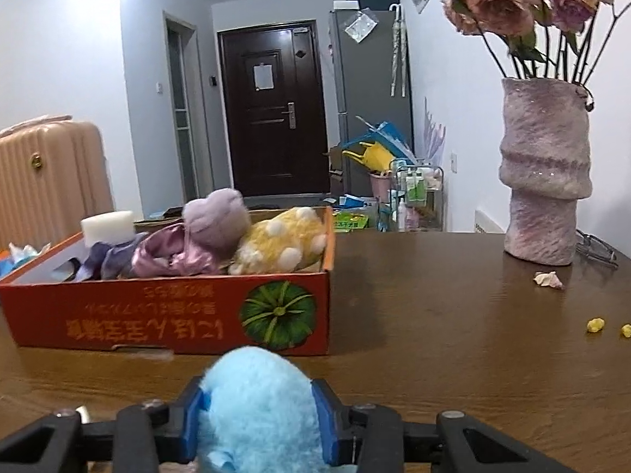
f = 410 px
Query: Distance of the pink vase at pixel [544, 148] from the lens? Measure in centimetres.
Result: I'd estimate 37.4 cm.
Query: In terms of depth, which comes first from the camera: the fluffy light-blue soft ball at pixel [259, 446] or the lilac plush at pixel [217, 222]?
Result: The fluffy light-blue soft ball, I think.
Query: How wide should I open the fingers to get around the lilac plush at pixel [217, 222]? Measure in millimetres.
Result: Just about 57 mm.
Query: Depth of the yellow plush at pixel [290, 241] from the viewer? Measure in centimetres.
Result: Roughly 35.9 cm from the viewpoint.
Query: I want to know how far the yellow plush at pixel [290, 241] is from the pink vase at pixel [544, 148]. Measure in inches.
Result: Roughly 13.3 in in a straight line.
